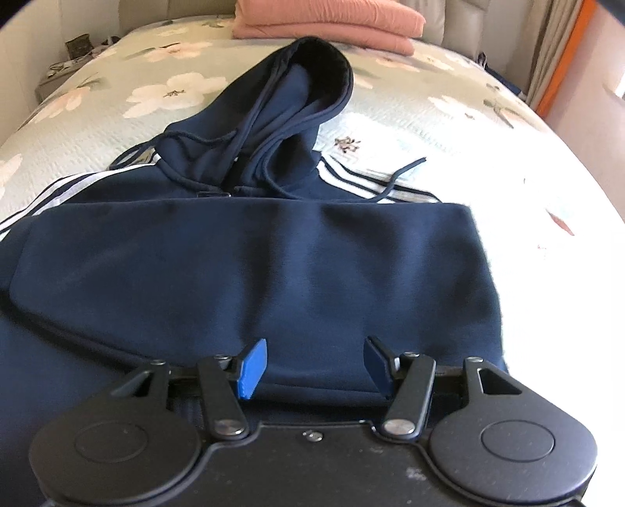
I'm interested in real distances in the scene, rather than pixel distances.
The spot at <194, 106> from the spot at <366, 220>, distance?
approximately 13.5 inches

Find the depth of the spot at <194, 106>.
approximately 14.8 inches

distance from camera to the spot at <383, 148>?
approximately 14.3 inches

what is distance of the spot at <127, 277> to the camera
approximately 7.9 inches

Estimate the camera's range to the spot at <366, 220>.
approximately 10.2 inches

